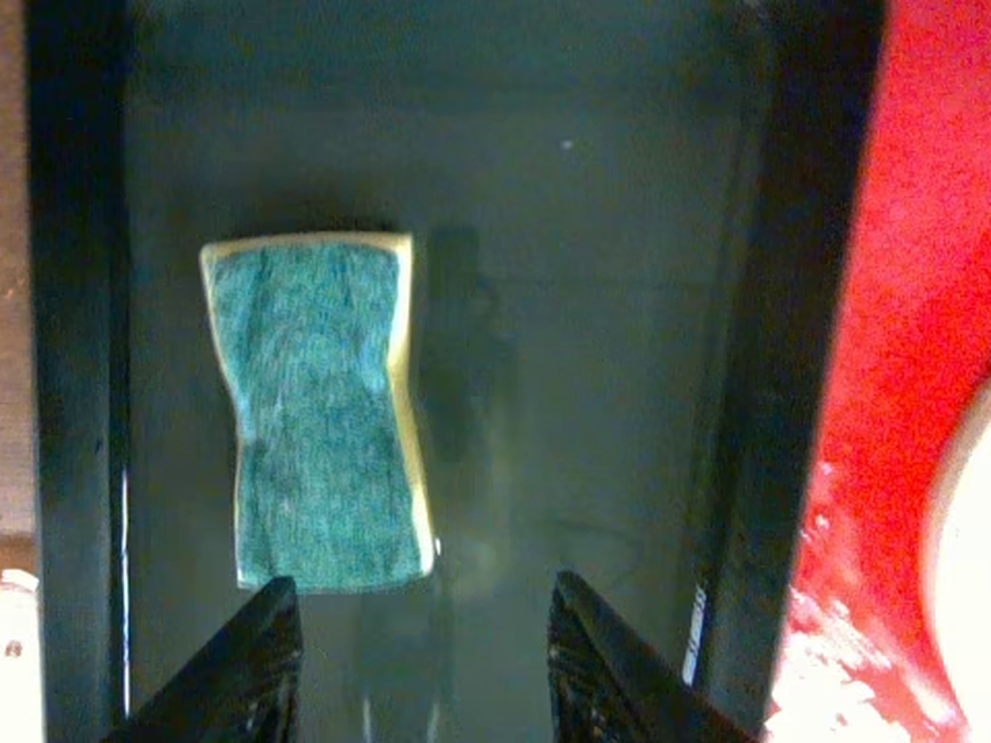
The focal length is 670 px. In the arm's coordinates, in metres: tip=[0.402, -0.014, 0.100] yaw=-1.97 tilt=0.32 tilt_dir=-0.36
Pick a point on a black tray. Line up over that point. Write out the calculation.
Black tray: at (603, 147)
Where the gripper would land: (430, 440)
Offset right in the image ≈ 0.047 m
Offset up in the image ≈ 0.084 m
Image right, in the arm's axes = (cos(yaw), sin(yaw)) = (cos(-1.97), sin(-1.97)) = (-0.389, -0.921)
Image up, in the arm's axes = (-sin(yaw), cos(yaw)) = (0.921, -0.389)
Move = offset right · image right + offset up · image up = 0.047 · (-0.389, -0.921) + 0.084 · (0.921, -0.389) = (0.059, -0.076) m
New position = tip + move = (0.402, -0.014) + (0.059, -0.076) = (0.461, -0.090) m
Distance to move = √(0.059² + (-0.076)²) = 0.096 m
Lined up already (within 0.02 m)? 0.096 ≥ 0.02, so no
